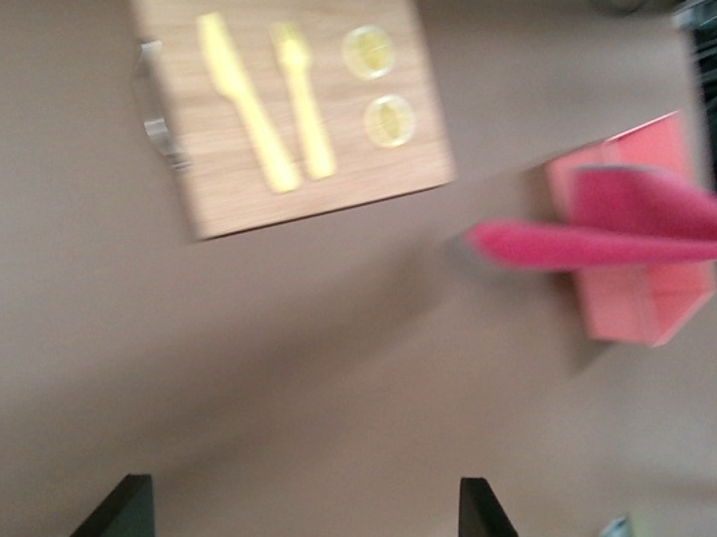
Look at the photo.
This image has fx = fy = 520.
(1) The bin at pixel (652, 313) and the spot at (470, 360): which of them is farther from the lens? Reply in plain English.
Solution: My answer is the bin at pixel (652, 313).
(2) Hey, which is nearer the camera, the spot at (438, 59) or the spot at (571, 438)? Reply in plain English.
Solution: The spot at (438, 59) is nearer.
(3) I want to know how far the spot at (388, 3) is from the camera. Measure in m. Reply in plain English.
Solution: 0.622 m.
